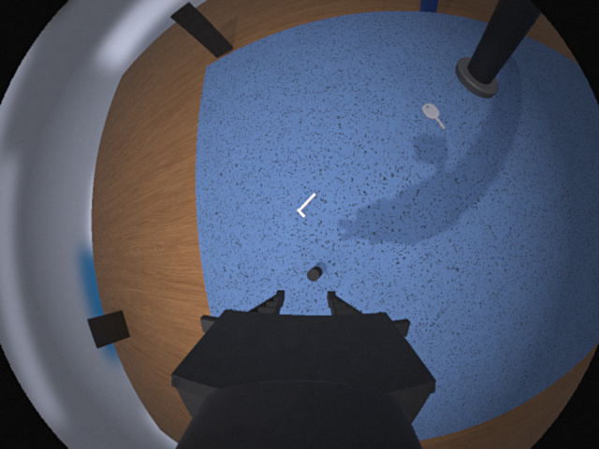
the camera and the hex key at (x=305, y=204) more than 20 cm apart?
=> Yep.
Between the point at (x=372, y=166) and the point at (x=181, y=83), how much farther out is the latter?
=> 124.7 cm.
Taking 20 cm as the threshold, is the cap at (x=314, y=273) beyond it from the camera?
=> Yep.
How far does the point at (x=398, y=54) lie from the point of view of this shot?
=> 24.1 cm.
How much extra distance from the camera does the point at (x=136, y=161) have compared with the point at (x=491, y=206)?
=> 149.9 cm.
